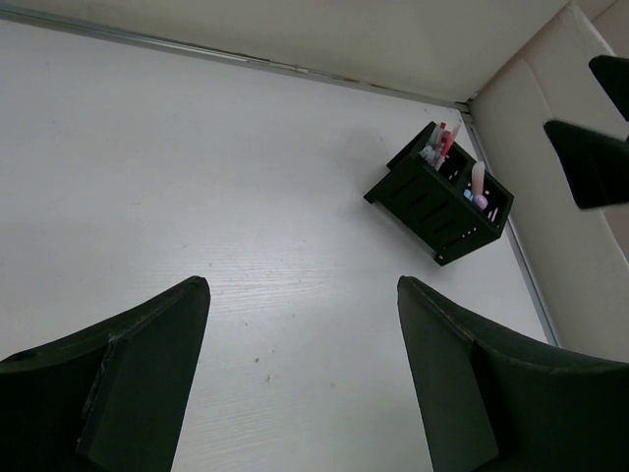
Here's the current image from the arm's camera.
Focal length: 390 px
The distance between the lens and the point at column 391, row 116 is 78.6 cm.
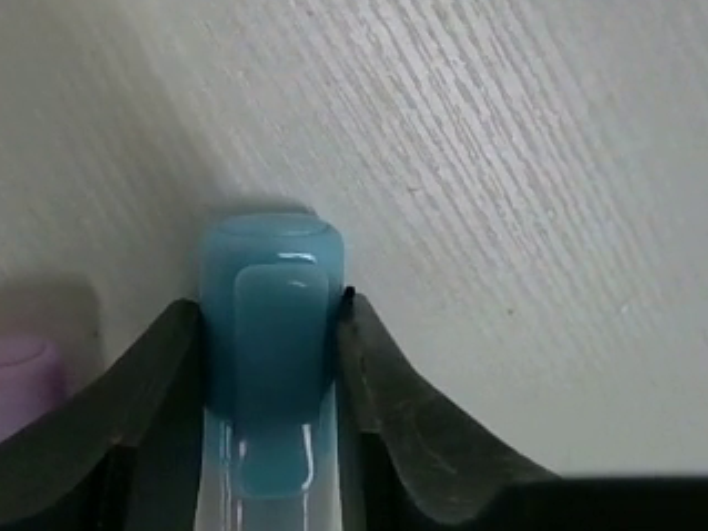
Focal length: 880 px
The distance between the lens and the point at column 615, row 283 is 16.7 cm.
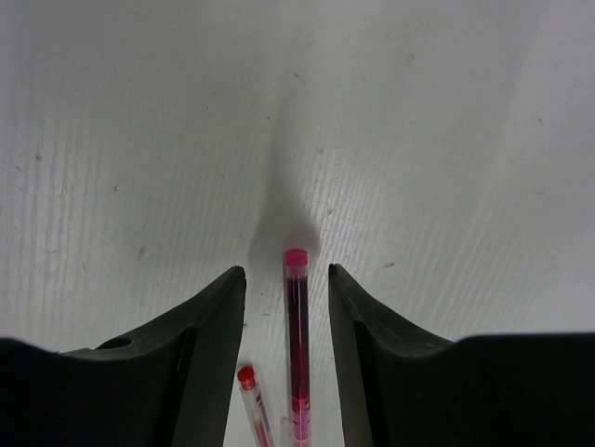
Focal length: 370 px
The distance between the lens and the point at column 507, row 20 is 14.6 cm.
